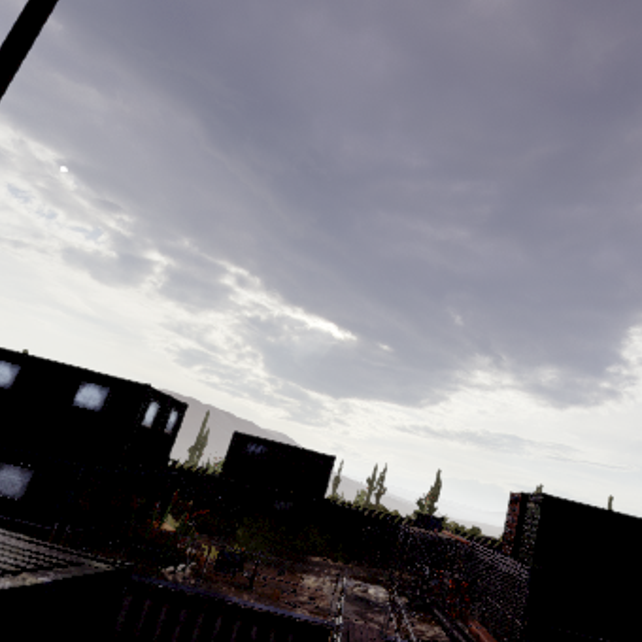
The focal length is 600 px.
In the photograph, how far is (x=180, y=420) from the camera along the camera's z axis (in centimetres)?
2524

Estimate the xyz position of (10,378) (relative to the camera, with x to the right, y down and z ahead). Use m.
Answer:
(-9.35, 1.67, 21.14)

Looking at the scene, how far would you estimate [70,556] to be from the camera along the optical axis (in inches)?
236

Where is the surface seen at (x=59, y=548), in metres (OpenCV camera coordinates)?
(-2.24, 2.00, 6.11)

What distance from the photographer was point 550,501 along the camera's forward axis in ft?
75.2

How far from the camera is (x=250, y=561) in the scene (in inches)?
1063

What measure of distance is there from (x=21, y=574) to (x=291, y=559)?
89.9 feet

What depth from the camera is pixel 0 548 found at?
558 cm

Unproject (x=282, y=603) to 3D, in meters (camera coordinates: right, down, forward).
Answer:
(-0.89, 8.42, 19.40)

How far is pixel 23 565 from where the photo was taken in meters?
5.13

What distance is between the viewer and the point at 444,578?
25.7m

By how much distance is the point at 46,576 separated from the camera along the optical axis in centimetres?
507

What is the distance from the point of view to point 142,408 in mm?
20989
